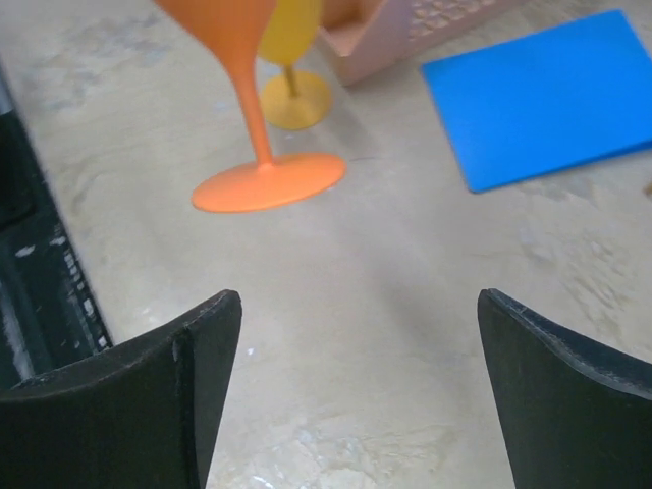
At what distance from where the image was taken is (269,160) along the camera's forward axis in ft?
0.686

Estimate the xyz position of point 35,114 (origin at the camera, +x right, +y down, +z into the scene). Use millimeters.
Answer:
(-303, -136, 489)

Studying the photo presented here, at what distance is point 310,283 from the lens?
390 millimetres

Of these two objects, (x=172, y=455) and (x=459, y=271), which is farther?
(x=459, y=271)

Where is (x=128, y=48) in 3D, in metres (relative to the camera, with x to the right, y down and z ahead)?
(-0.218, -0.218, 0.513)

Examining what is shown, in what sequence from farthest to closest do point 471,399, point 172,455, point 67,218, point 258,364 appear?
1. point 67,218
2. point 258,364
3. point 471,399
4. point 172,455

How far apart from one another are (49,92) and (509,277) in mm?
510

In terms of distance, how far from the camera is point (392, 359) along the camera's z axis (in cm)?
35.9

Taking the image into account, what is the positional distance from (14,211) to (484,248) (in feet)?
1.426

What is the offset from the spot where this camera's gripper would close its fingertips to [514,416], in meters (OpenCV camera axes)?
(0.038, 0.027, -0.038)

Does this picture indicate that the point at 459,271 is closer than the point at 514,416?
No

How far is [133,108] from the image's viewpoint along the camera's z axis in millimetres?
480

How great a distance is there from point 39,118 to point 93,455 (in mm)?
518

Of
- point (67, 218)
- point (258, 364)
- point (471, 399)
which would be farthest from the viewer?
point (67, 218)

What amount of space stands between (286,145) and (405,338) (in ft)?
0.727

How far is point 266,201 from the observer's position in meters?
0.187

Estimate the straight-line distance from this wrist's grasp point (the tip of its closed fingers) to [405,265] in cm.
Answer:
24.6

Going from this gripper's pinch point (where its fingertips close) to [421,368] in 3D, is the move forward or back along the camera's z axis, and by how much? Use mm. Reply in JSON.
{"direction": "forward", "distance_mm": 205}

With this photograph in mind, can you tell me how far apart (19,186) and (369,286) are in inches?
13.67

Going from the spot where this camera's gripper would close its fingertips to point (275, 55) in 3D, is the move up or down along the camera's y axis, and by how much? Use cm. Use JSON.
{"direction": "up", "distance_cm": 17.2}

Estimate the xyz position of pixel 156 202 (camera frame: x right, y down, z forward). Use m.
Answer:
(-0.160, -0.040, 0.436)

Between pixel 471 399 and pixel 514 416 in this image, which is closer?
pixel 514 416

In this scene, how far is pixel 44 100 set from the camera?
1.624 ft

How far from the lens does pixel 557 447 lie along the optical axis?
8.5cm

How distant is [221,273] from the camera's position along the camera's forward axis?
1.320 ft

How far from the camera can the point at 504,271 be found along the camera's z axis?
37.6cm
